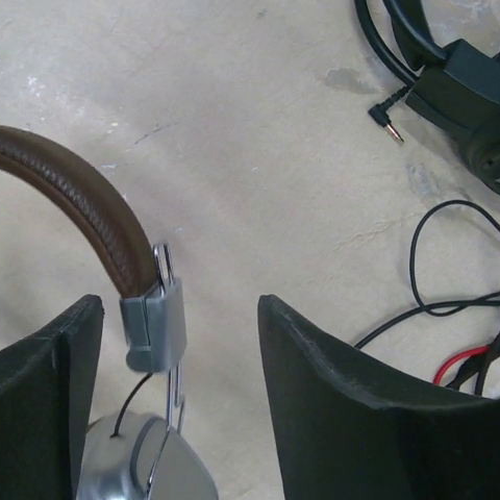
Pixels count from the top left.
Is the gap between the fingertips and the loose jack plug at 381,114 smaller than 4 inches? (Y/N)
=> N
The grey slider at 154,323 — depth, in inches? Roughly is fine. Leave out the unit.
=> 6
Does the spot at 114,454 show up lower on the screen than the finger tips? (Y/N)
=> Y
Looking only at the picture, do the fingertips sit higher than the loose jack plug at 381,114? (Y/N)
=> N
